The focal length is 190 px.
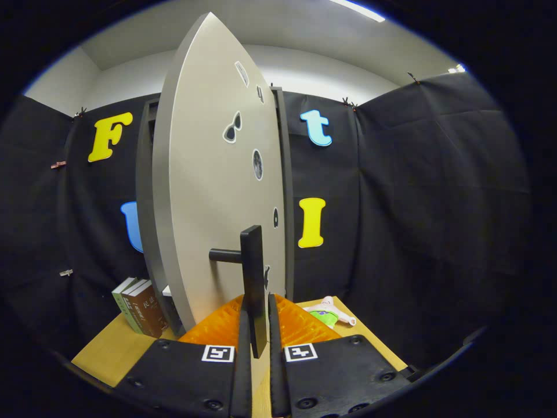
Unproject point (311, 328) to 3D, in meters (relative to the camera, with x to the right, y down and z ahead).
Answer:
(0.019, 0.069, 0.077)

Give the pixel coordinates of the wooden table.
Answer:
[110, 351]

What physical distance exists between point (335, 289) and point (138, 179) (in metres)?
1.146

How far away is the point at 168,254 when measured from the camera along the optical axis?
89 mm

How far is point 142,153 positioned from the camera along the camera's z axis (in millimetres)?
378

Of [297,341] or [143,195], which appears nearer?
[297,341]

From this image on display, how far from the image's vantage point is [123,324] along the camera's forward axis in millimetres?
443

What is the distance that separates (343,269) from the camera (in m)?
1.020

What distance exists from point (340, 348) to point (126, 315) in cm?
77.8

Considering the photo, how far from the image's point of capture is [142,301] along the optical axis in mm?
445

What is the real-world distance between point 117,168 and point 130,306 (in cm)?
68.0

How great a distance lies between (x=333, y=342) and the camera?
5.9 cm

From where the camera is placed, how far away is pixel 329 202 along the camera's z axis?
3.188 ft

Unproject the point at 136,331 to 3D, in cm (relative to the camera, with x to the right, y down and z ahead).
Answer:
(-54.1, 55.0, 42.3)

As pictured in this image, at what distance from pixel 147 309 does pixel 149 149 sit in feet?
1.991

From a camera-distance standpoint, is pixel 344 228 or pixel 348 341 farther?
pixel 344 228

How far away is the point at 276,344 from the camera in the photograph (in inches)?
2.56

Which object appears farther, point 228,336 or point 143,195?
point 143,195
